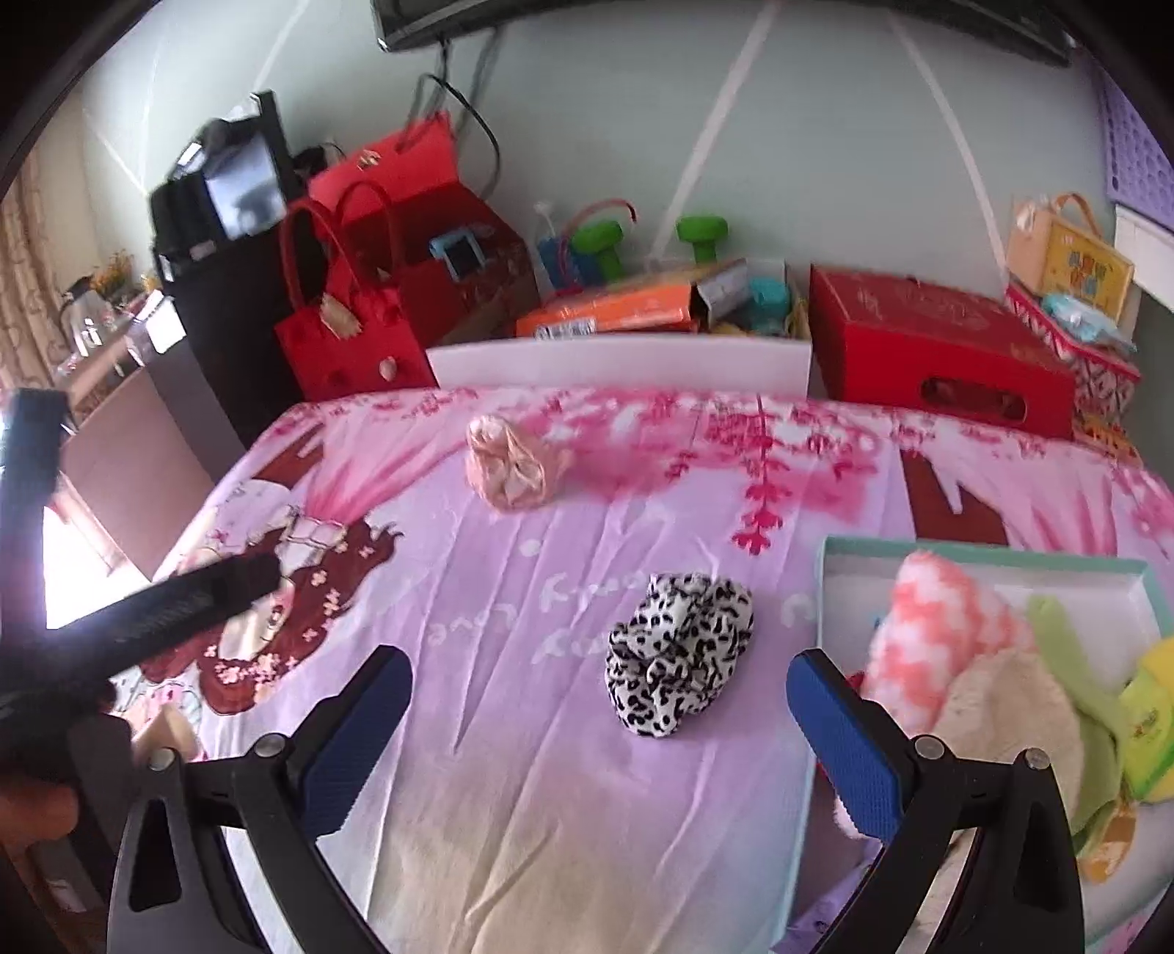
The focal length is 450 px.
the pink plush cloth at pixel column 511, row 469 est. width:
63 mm
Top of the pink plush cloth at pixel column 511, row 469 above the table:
51 mm
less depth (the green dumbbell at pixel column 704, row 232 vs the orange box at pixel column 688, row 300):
the orange box
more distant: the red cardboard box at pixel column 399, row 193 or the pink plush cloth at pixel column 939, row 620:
the red cardboard box
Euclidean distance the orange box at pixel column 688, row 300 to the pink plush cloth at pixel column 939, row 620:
347 mm
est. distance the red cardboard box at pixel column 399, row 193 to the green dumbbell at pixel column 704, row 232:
425 mm
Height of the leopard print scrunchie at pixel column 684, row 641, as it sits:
41 mm
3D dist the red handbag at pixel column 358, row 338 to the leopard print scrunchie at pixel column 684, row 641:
552 mm
